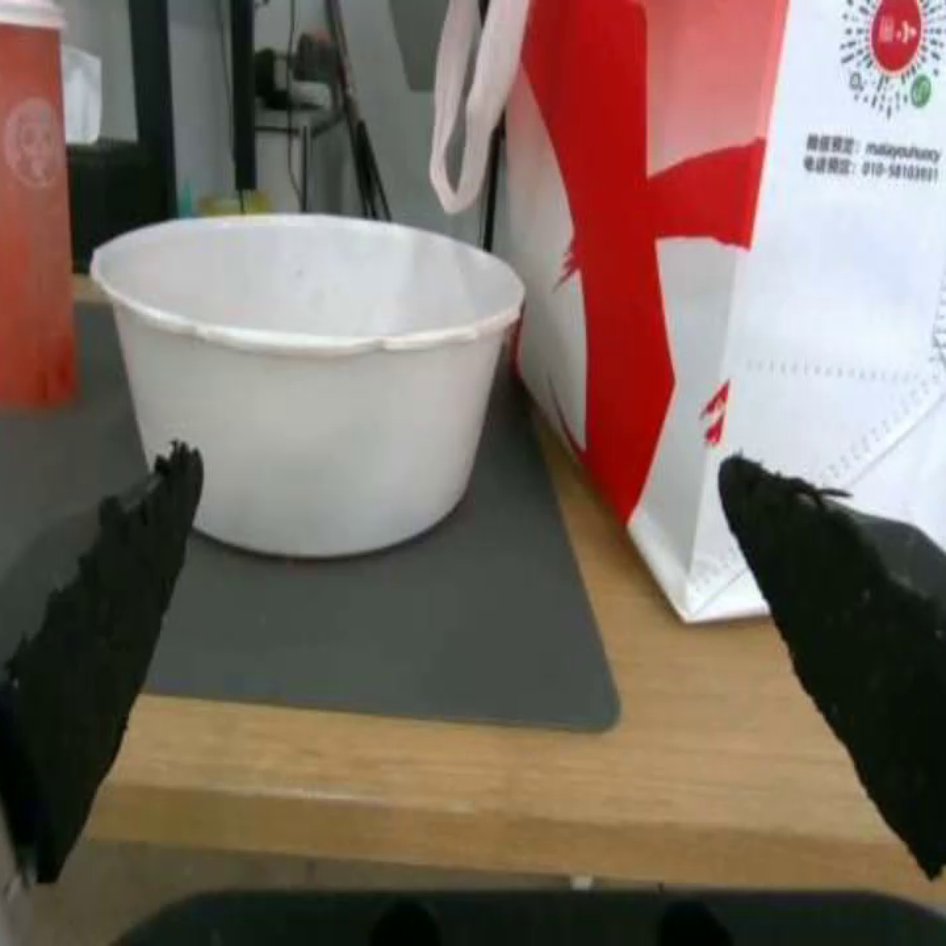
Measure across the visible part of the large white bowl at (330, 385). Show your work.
Actual size ~ 17.9 cm
Edge pixels: (130, 385), (490, 385)
Apparent size = 490 - 130 = 360 px
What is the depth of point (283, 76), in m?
1.945
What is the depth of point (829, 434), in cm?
26.8
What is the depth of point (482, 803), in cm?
22.7
